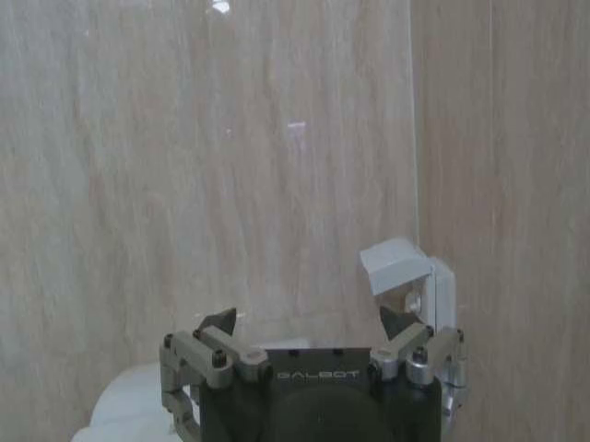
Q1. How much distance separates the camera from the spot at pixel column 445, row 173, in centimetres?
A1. 54.5cm

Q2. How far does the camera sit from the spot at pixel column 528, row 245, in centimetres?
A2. 36.6cm

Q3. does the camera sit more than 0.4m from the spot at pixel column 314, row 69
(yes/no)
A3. yes

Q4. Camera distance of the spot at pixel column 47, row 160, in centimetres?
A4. 64.8cm

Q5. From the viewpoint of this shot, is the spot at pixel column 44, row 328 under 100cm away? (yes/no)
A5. yes

